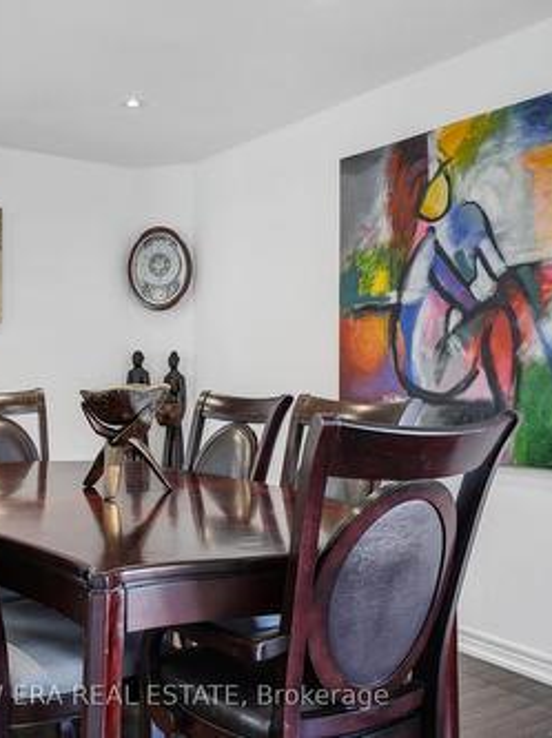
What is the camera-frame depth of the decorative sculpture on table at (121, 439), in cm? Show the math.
Edge pixels: (111, 386), (111, 499)
Physical size across the line of sight: about 29.5 cm
Apparent size = 499 - 386 = 113 px
Focal length: about 800 px
Depth = focal length * physical size / apparent size = 800 * 29.5 / 113 = 208.8 cm
